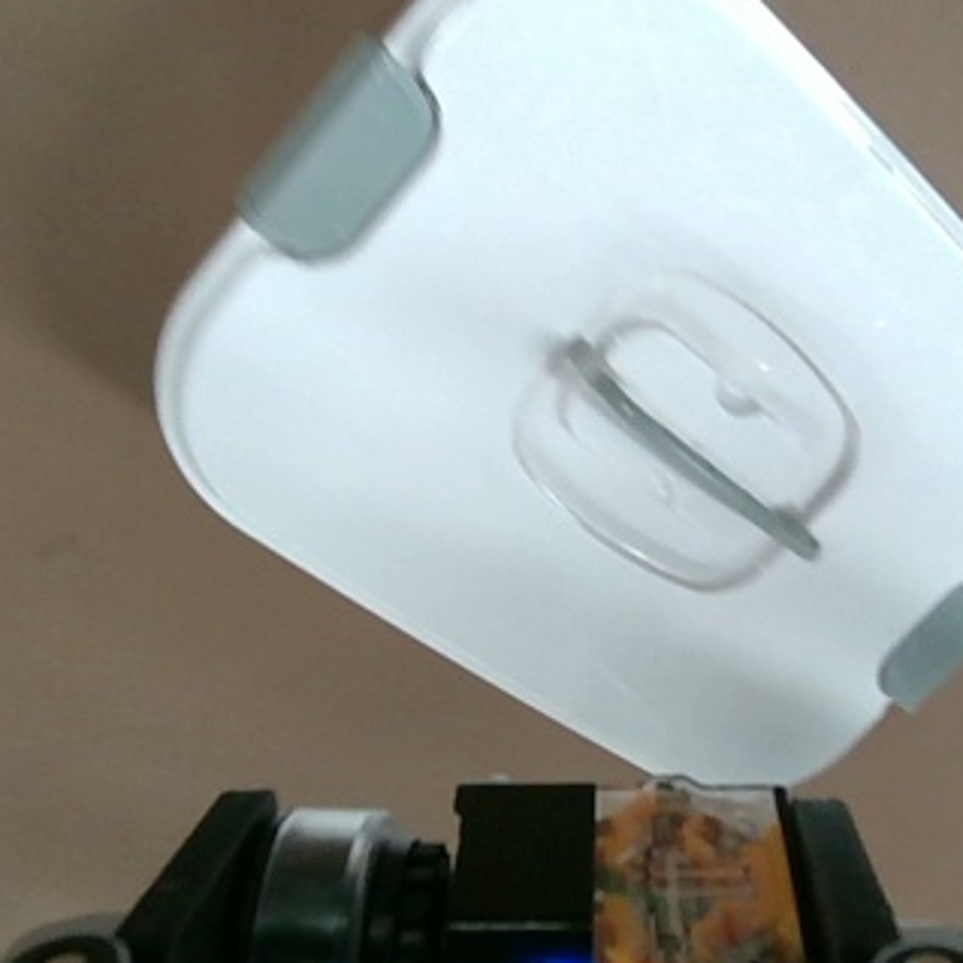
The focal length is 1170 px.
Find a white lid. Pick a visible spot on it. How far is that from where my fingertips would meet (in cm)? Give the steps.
Where the fingertips would meet: at (531, 883), depth ≈ 16.4 cm
White lid: at (665, 399), depth ≈ 40.5 cm
Forward = object depth − fingertip depth = 40.5 − 16.4 = 24.1 cm
Right of the fingertips ≈ 3.1 cm
Down from the fingertips ≈ -7.7 cm
Straight-line distance = √(forward² + right² + down²) = √(24.1² + 3.1² + (-7.7)²) = 25.5 cm
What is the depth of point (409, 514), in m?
0.40
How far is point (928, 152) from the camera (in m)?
0.56
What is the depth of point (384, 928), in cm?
12.9
